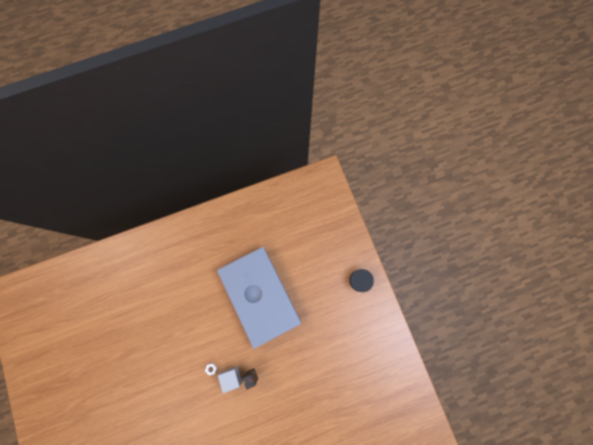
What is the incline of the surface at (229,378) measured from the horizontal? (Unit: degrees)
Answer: 0
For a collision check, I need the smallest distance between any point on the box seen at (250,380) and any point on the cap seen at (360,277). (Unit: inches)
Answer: 10.3
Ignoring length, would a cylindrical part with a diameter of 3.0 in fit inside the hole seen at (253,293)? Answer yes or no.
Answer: no
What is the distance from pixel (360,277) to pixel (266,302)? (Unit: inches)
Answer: 7.9
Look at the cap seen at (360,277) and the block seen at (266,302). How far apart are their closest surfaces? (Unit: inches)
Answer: 5.0
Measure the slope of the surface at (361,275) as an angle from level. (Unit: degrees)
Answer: 1
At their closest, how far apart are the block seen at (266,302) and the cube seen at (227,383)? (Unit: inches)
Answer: 2.1
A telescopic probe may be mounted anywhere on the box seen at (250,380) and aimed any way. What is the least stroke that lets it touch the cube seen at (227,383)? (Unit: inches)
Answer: 0.5
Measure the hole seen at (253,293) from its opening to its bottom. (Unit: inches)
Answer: 0.5
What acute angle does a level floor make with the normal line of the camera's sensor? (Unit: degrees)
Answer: 80
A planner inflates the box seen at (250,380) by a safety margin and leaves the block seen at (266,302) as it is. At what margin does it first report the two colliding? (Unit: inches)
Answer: 1.6
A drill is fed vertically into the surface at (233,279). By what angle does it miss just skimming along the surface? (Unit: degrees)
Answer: 90
